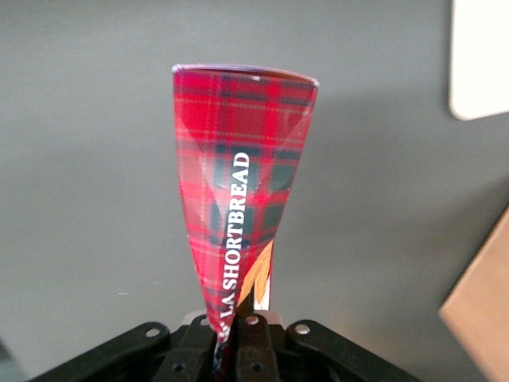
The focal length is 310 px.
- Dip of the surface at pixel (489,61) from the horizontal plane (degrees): 3
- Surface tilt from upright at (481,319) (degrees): 0
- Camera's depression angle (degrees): 67
